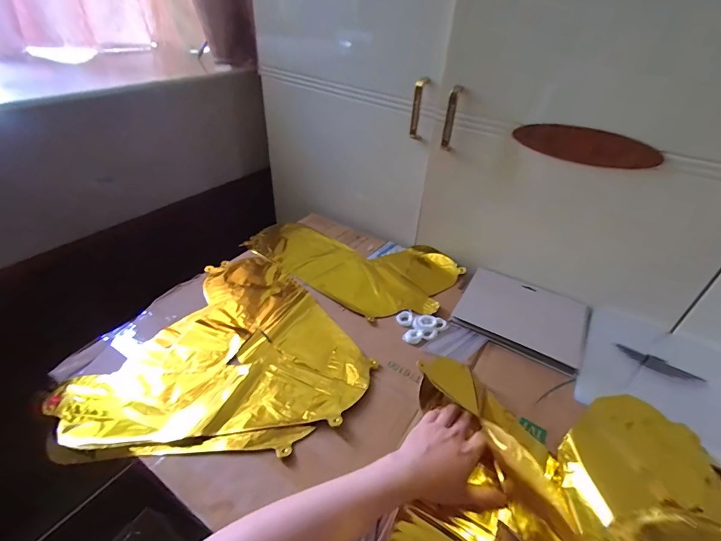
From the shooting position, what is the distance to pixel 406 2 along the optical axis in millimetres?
1658

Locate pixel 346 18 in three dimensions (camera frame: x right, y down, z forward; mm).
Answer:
(-60, -1111, 1633)

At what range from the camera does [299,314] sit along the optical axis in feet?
1.989

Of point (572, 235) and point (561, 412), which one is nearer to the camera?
point (561, 412)

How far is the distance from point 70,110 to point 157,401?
1.971 feet

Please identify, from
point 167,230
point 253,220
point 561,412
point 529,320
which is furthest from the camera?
point 253,220

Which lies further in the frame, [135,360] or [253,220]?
[253,220]

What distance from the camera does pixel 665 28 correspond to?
582 millimetres

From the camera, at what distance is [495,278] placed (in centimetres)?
70.1

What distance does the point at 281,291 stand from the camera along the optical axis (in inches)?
25.92

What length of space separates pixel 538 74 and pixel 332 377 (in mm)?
614

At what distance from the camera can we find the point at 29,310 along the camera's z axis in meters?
0.865

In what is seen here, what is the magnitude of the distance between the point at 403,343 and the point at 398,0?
66.78 inches

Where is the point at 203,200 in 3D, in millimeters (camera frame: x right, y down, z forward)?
(-470, -211, 1111)

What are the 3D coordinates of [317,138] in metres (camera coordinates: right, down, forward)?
(-0.130, -0.397, 1.114)

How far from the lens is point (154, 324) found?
1.960 ft

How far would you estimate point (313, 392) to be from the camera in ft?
1.636

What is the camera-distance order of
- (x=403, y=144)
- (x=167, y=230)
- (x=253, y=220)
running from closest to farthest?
(x=167, y=230) → (x=403, y=144) → (x=253, y=220)

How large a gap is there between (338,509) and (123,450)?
0.901 feet

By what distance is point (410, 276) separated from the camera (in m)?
0.728

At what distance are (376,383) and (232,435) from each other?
19.2 centimetres

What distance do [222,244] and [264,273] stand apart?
63.9cm
